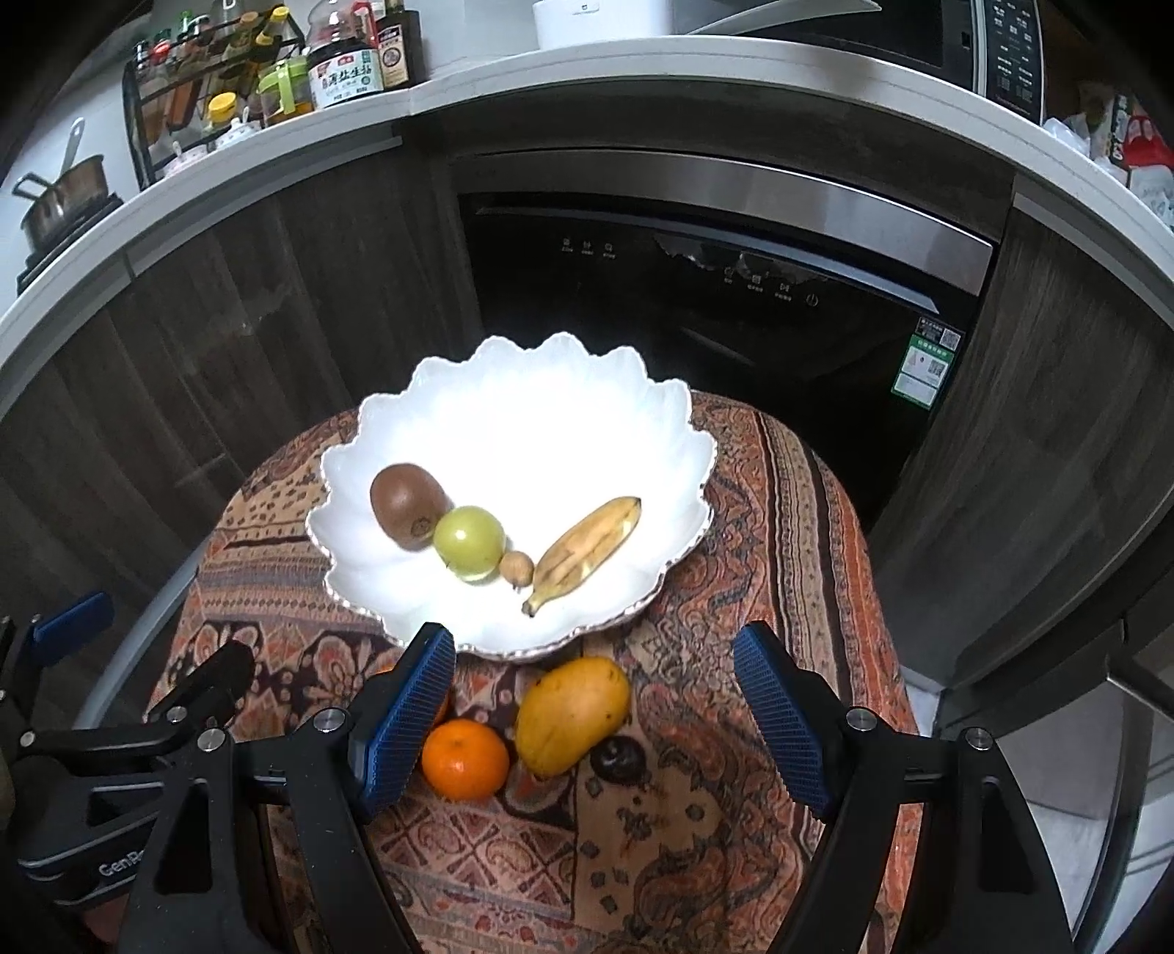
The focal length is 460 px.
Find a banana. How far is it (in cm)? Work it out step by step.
Pixel: (577, 555)
Edge pixels: (522, 608), (634, 497)
Size in pixels = √((634 - 522)² + (608 - 497)²) = 158 px
True size ≈ 10.4 cm
Distance from the camera = focal length · true size / size in pixels = 460 · 10.4 / 158 = 30.3 cm
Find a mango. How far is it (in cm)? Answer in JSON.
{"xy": [577, 704], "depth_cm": 22.2}
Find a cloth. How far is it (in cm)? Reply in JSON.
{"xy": [695, 859], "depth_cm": 18.3}
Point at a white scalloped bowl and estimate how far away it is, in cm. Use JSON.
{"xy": [548, 432], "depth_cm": 37.9}
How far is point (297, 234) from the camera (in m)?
0.359
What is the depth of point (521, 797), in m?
0.216
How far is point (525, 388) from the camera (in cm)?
38.5
